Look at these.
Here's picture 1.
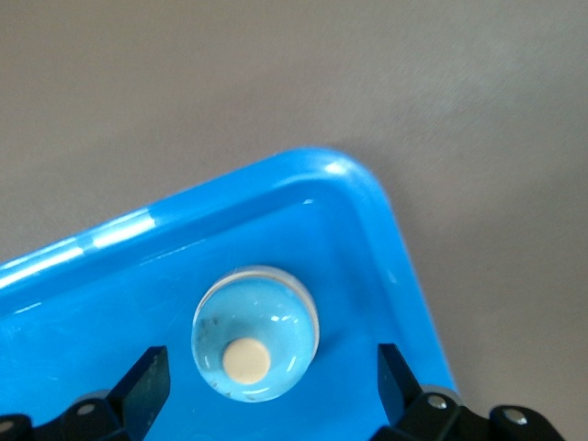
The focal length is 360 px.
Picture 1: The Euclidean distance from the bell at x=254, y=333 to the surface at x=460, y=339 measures 115 mm.
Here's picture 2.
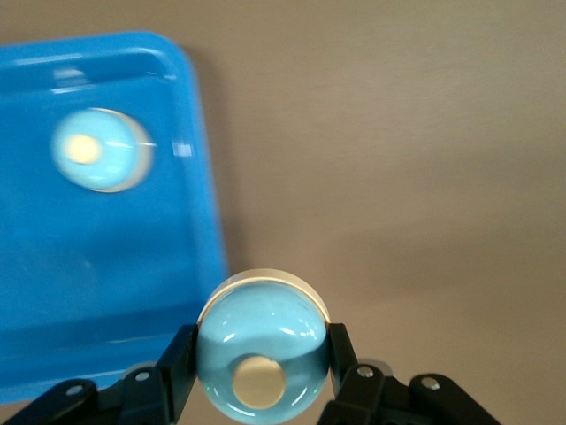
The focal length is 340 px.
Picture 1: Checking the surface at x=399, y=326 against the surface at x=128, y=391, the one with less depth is the surface at x=128, y=391.
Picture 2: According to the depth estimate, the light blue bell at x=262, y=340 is 126 mm from the camera.
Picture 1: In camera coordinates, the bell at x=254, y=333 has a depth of 154 mm.
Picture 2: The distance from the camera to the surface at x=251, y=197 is 288 mm.
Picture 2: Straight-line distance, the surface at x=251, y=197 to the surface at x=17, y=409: 285 mm.
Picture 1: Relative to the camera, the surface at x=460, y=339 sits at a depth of 192 mm.
